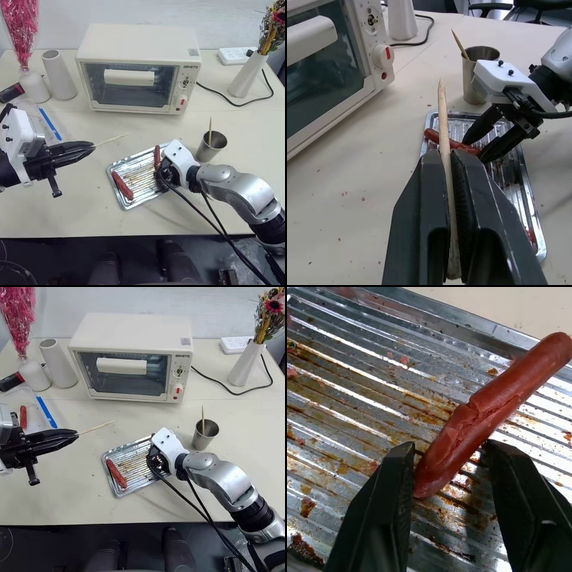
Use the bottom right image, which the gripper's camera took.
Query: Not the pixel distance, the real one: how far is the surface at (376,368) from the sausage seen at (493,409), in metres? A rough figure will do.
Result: 0.06 m
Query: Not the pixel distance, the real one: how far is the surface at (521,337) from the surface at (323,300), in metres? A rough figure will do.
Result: 0.12 m
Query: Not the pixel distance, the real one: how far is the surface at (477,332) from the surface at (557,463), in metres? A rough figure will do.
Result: 0.08 m
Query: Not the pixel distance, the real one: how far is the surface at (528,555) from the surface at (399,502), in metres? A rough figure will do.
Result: 0.04 m
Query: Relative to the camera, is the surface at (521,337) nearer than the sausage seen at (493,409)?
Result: No.
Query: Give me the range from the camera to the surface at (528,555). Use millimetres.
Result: I'd say 61 mm.
